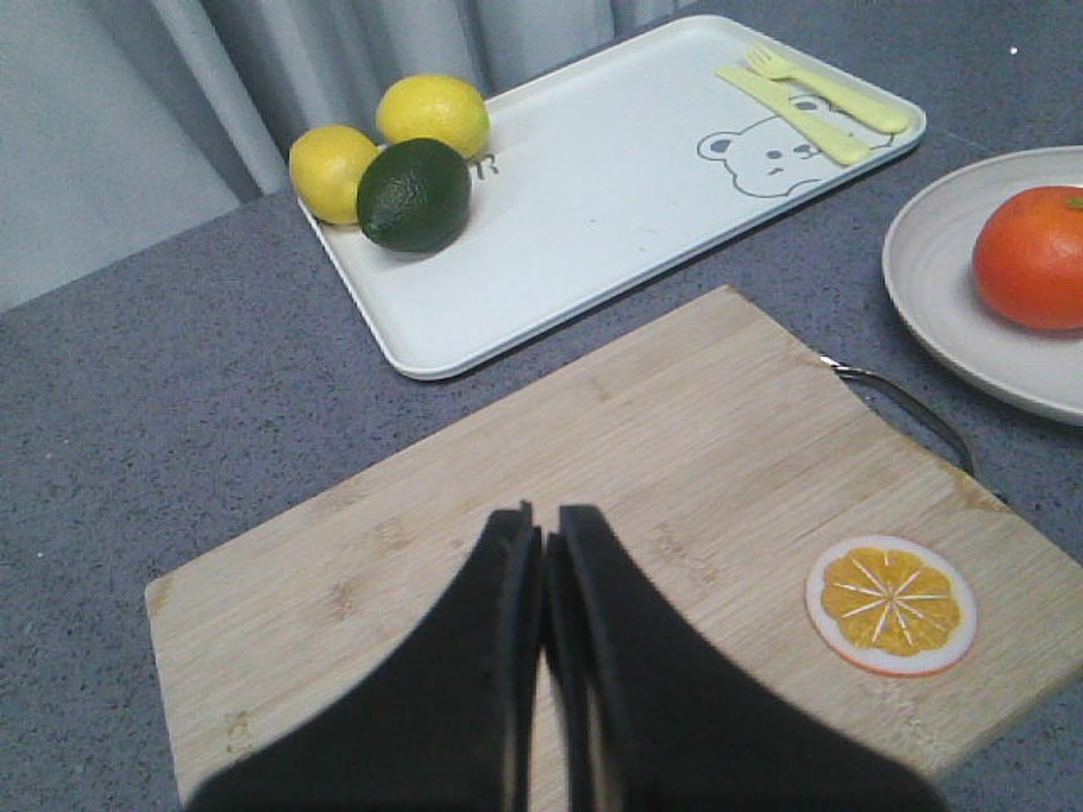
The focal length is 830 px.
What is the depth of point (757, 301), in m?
0.47
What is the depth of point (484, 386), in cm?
45.9
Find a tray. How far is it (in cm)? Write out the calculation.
Position in the image: (626, 185)
Edges: (353, 298), (826, 63)
Size in pixels = sqrt((826 - 353)^2 + (298 - 63)^2) = 528 px
Actual size: about 37.9 cm
Distance from the camera = focal length * actual size / size in pixels = 830 * 37.9 / 528 = 59.6 cm
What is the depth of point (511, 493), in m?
0.38
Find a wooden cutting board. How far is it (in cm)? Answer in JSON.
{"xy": [679, 457], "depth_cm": 38.0}
